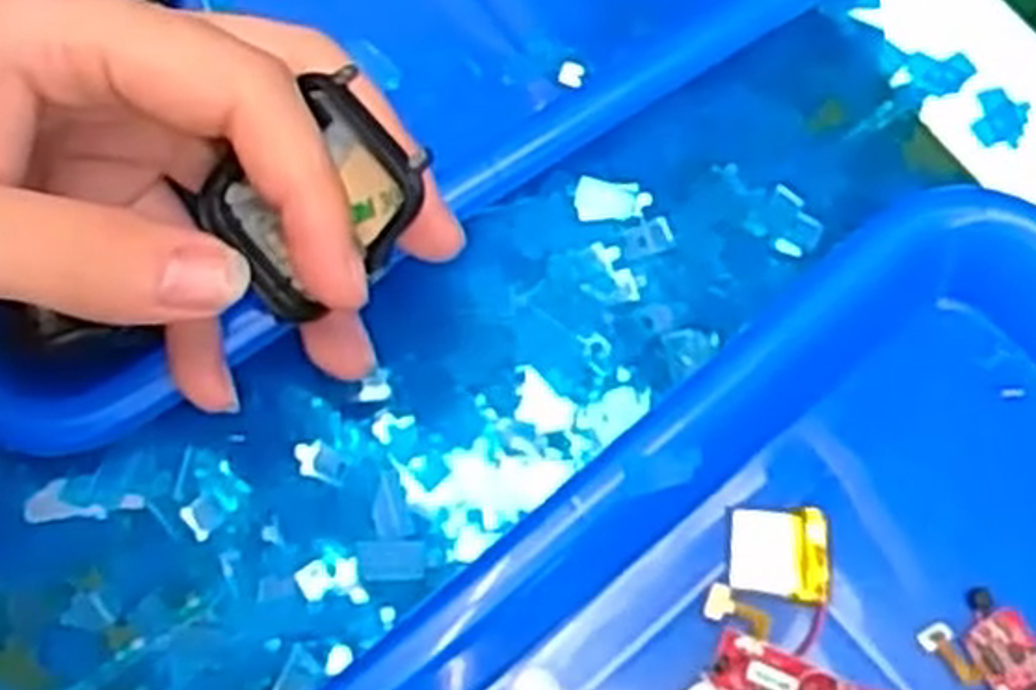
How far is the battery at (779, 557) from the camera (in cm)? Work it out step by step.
Endpoints: (727, 557), (830, 557)
Physical size ≈ 2.2 cm
Size in the image = 830 - 727 = 103 px
Focal length ≈ 1330 px
Depth = focal length * physical size / size in the image = 1330 * 2.2 / 103 = 28.4 cm
